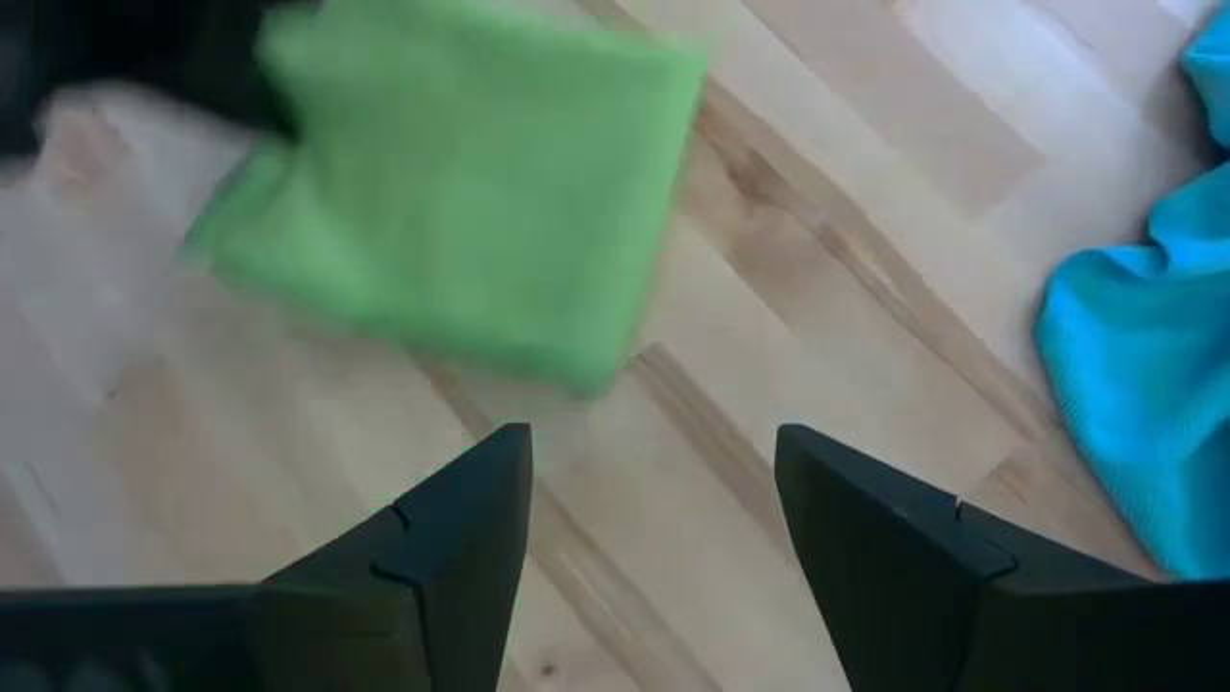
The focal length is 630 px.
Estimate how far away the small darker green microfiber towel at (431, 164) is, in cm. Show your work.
Physical size: about 15.8 cm
Endpoints: (301, 130), (663, 227)
Size in pixels = sqrt((663 - 301)^2 + (227 - 130)^2) = 375 px
Depth = focal length * physical size / size in pixels = 630 * 15.8 / 375 = 26.5 cm
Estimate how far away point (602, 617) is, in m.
0.25
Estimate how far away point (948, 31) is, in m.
0.28
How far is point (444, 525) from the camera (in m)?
0.07
